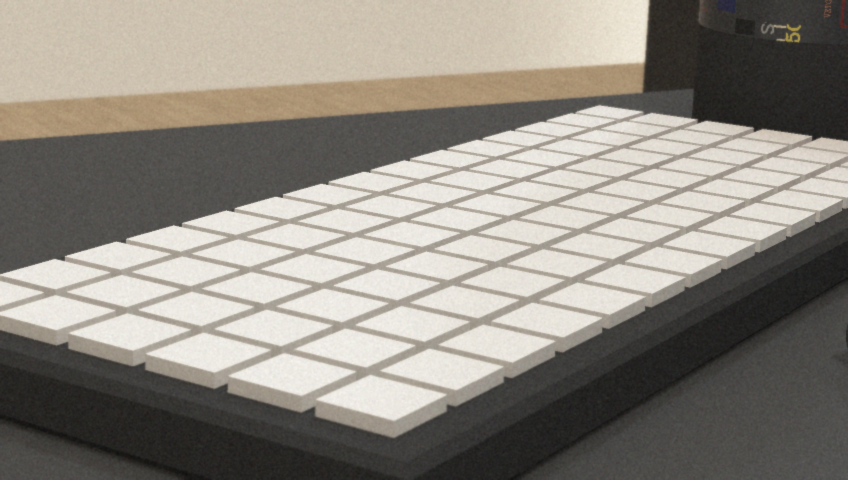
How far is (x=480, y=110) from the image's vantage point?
0.653m

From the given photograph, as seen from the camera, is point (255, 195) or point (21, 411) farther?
point (255, 195)

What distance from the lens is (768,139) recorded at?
1.741 feet

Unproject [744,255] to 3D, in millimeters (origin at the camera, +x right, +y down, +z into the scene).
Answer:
(73, 4, 406)

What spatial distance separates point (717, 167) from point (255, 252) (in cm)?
15.8

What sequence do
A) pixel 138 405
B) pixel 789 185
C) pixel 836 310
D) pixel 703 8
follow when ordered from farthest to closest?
pixel 703 8, pixel 789 185, pixel 836 310, pixel 138 405

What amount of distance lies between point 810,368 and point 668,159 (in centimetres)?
13.3

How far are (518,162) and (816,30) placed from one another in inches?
5.32

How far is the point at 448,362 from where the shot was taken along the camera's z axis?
31.8 cm

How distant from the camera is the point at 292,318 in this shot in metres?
0.341

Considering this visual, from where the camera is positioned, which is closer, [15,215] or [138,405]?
[138,405]

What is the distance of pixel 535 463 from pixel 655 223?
12.6 cm

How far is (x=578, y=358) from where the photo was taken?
0.333 metres

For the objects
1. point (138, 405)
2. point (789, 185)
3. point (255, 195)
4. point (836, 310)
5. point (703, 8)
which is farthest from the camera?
point (703, 8)

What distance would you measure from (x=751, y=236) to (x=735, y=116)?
0.585 ft

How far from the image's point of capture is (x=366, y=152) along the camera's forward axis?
57.4 cm

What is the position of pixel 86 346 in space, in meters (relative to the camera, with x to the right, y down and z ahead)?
(-0.062, 0.020, 0.325)

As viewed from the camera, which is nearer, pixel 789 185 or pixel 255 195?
pixel 789 185

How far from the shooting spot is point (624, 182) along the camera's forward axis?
1.531 ft

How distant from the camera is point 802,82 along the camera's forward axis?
0.573m

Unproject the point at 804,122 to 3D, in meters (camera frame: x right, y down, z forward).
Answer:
(0.124, -0.038, 0.576)

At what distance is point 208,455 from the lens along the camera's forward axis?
30.0 centimetres

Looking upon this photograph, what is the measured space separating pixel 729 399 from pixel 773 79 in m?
0.242
